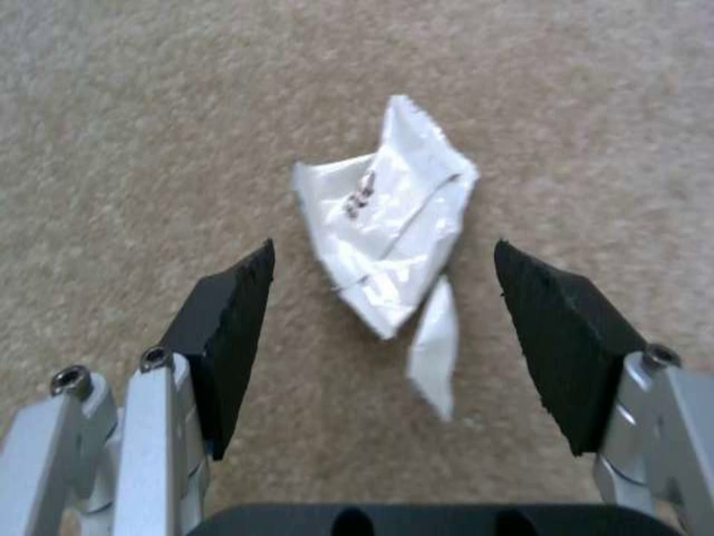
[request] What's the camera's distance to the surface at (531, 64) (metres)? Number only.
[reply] 0.209
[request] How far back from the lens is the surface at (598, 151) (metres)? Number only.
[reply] 0.176
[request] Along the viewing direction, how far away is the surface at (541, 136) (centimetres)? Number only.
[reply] 18.2
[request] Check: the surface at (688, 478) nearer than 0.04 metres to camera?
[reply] Nope.
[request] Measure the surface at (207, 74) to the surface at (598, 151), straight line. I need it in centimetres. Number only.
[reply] 22.1
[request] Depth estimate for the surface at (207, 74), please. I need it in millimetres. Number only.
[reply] 221
